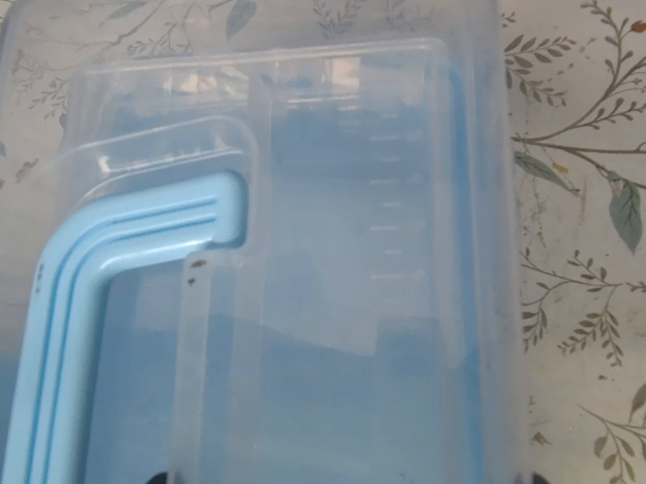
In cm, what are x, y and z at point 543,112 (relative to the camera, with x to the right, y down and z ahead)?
(12.0, -6.5, 22.0)

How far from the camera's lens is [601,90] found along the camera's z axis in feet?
0.71

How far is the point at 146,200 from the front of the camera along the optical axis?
10.6 centimetres

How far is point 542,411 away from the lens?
0.18m

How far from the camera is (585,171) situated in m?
0.21

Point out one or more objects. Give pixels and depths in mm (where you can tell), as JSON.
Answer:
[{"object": "lid", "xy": [355, 351]}, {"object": "handle", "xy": [67, 351], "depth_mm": 103}]

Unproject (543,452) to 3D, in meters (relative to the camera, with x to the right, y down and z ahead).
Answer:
(0.103, 0.091, 0.181)

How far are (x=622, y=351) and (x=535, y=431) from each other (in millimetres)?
55

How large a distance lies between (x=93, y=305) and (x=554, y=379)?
191mm

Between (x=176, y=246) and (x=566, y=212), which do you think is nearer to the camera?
(x=176, y=246)

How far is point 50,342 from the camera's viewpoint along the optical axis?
103mm

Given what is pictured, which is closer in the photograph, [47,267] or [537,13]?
[47,267]

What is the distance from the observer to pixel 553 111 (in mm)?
219

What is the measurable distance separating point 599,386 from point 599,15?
0.618ft

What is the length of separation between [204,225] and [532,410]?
172 millimetres

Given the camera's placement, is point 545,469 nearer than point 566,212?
Yes

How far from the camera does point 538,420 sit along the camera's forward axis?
0.605ft

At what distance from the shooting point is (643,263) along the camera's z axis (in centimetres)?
19.2
